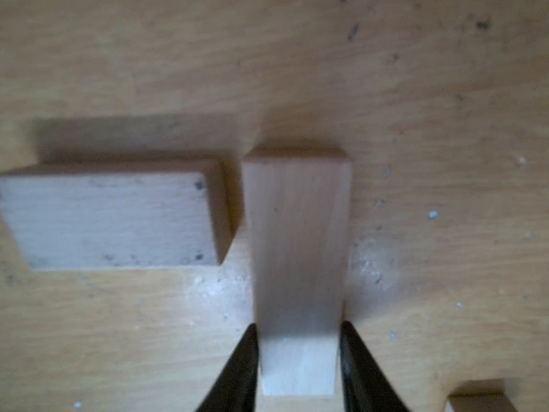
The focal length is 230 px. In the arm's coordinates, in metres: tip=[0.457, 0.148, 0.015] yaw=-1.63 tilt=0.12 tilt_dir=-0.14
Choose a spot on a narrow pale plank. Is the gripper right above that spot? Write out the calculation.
Narrow pale plank: at (99, 215)
Where the gripper would land: (295, 335)
Gap right in the picture ~ -0.056 m
Gap up in the picture ~ 0.055 m
Picture right, in the arm's axes = (cos(yaw), sin(yaw)) = (cos(-1.63), sin(-1.63)) = (-0.059, -0.998)
Picture up, in the arm's axes = (-sin(yaw), cos(yaw)) = (0.998, -0.059)
Move = gap right * picture right + gap up * picture up = -0.056 * (-0.059, -0.998) + 0.055 * (0.998, -0.059) = (0.058, 0.053) m
New position = tip + move = (0.457, 0.148) + (0.058, 0.053) = (0.515, 0.201) m
Length of the move = sqrt(0.058**2 + 0.053**2) = 0.079 m
Lined up (within 0.02 m)? 0.079 >= 0.02, so no
